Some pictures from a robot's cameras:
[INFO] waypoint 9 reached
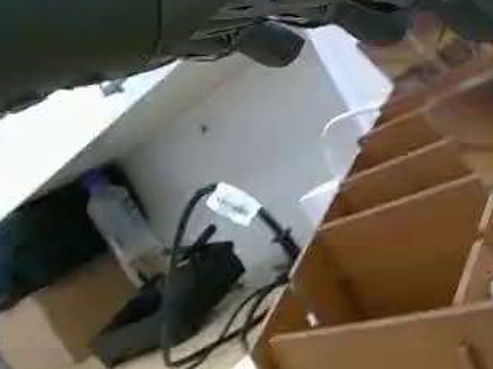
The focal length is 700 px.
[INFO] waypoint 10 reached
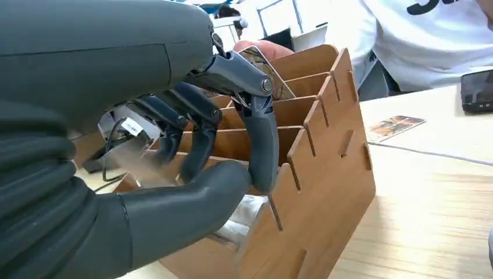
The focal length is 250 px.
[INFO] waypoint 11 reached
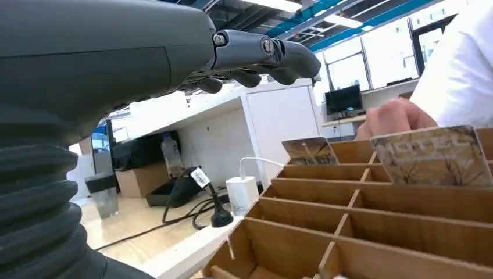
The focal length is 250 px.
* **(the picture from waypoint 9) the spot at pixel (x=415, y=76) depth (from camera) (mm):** 291
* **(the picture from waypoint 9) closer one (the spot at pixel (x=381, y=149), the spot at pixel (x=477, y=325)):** spot at pixel (x=477, y=325)
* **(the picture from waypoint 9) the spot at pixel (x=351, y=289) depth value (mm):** 281
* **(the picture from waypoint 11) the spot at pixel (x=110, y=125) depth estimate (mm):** 906
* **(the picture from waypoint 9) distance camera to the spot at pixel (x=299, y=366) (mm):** 233
